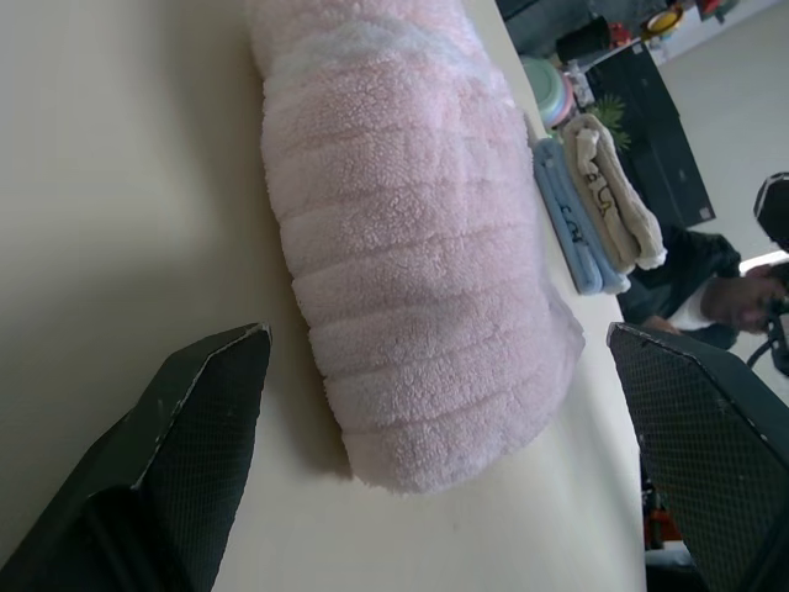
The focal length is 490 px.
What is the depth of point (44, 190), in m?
0.073
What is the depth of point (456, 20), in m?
0.123
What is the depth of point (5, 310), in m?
0.065
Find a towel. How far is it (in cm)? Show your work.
Pixel: (593, 271)
Edges: (535, 149), (606, 291)
Span in the image = √((606 - 535)² + (291 - 149)²) = 159 px
True span ≈ 15.7 cm
Distance = focal length · true span / span in the image = 490 · 15.7 / 159 = 48.4 cm
